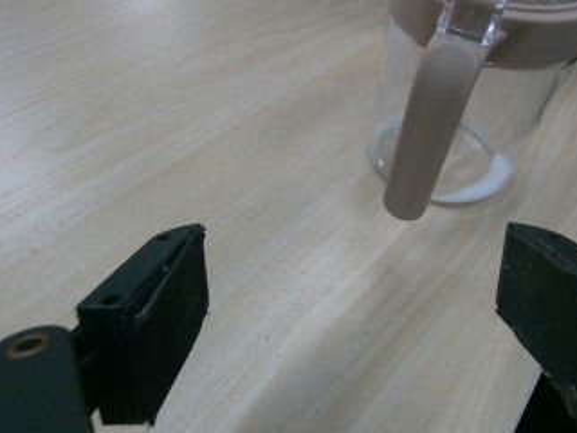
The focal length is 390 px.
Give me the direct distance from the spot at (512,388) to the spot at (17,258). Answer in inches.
about 8 inches

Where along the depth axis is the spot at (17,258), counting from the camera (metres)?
about 0.18 metres

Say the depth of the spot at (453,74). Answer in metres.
about 0.11 metres

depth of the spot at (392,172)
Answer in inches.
about 6 inches

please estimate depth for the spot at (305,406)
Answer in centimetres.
about 14 centimetres

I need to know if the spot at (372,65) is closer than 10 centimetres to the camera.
nope

